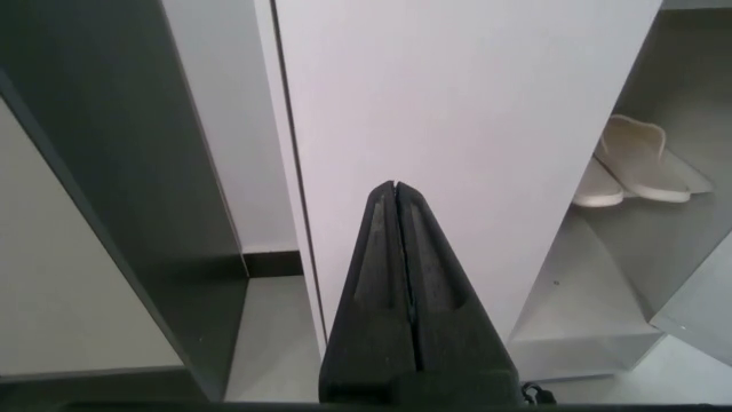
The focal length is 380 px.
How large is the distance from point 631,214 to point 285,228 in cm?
56.0

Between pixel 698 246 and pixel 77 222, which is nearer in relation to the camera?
pixel 77 222

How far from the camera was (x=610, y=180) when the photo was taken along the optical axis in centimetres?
41.6

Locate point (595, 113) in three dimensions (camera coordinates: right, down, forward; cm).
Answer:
(17.0, -7.3, 27.2)

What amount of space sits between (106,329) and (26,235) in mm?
146

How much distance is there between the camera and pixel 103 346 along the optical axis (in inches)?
17.02

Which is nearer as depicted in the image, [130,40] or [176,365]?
[130,40]

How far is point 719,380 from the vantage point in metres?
0.596

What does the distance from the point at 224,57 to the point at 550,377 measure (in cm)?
67.0

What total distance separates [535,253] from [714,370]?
0.516 metres

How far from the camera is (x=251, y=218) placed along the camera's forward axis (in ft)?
2.165

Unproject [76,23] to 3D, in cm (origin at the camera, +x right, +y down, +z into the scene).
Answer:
(-23.3, -15.3, 29.6)

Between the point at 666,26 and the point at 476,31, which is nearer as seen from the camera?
the point at 476,31

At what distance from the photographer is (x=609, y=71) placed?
0.251 m

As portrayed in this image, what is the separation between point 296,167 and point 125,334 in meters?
0.310

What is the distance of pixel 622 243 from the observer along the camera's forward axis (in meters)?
0.570

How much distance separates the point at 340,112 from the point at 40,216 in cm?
26.5

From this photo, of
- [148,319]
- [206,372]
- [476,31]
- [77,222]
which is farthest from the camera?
[206,372]

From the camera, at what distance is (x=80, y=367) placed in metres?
0.460

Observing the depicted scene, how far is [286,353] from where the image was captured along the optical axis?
24.78 inches

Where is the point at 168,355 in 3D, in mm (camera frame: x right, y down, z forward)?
(-242, 176, 457)

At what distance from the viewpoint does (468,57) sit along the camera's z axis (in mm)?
240

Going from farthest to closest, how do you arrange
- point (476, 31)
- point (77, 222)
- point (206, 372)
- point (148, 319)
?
1. point (206, 372)
2. point (148, 319)
3. point (77, 222)
4. point (476, 31)
